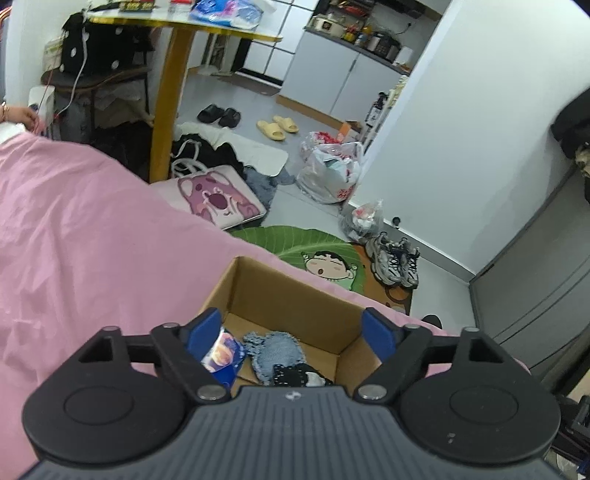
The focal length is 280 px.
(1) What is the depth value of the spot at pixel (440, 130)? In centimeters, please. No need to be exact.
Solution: approx. 99 centimeters
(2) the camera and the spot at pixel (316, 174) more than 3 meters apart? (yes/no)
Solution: no
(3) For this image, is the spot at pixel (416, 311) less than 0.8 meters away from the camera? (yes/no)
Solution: no
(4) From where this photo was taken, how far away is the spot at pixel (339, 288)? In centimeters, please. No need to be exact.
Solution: approx. 39 centimeters
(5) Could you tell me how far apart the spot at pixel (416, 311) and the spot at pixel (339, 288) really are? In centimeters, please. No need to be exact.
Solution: approx. 88 centimeters
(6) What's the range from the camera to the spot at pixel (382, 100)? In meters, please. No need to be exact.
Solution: approx. 1.25 meters
